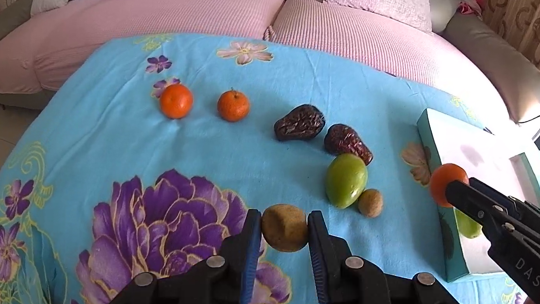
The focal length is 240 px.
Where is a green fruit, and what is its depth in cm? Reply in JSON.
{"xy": [347, 173], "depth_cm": 19.9}
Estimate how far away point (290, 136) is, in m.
0.244
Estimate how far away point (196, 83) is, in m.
0.284
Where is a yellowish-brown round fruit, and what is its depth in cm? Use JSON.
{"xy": [282, 222], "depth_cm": 10.7}
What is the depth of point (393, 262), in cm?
17.8
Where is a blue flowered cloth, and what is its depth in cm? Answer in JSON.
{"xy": [107, 191], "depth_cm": 17.2}
